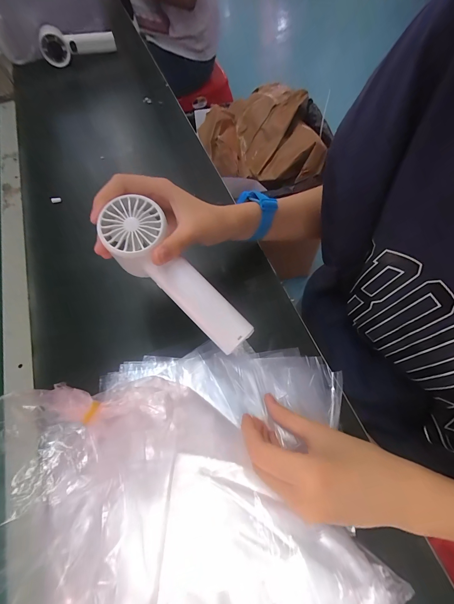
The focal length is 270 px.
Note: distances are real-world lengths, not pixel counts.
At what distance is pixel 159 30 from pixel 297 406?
1124 mm

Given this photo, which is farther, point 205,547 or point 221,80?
point 221,80

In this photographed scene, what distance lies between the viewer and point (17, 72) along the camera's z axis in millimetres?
556

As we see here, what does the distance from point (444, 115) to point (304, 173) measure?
0.637 meters

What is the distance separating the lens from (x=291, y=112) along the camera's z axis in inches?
30.25

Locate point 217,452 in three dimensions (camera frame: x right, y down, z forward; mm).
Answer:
(-9, 136, 245)

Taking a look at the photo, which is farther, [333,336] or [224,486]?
[333,336]

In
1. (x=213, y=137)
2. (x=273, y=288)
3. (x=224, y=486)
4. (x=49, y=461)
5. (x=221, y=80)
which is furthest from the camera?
(x=221, y=80)

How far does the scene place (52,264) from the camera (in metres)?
0.381

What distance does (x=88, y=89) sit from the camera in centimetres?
63.1

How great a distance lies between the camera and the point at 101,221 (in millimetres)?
219

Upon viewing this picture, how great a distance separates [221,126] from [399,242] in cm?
71.5

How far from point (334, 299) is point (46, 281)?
0.394 meters

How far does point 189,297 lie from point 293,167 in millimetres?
684

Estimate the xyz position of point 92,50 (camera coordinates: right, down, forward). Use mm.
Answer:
(-290, -541, 586)

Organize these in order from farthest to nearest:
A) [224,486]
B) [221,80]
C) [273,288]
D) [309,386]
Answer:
[221,80], [273,288], [309,386], [224,486]

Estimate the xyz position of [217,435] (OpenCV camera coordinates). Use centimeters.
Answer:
(-0.9, 12.6, 25.7)

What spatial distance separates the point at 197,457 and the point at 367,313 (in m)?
0.226

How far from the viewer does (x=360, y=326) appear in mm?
321

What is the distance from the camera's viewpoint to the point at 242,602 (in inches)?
7.79

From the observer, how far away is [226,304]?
0.244m

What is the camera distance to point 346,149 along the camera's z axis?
0.837 ft
